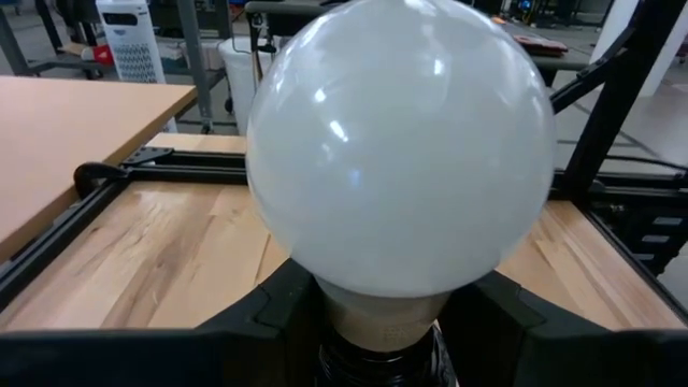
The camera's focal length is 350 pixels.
### Camera-to-white frosted lightbulb range? Tell me briefly.
Roughly 2.1 inches from the viewpoint.

### At what distance from the camera does the black socket appear? Tell me briefly.
It's about 3.5 inches away.

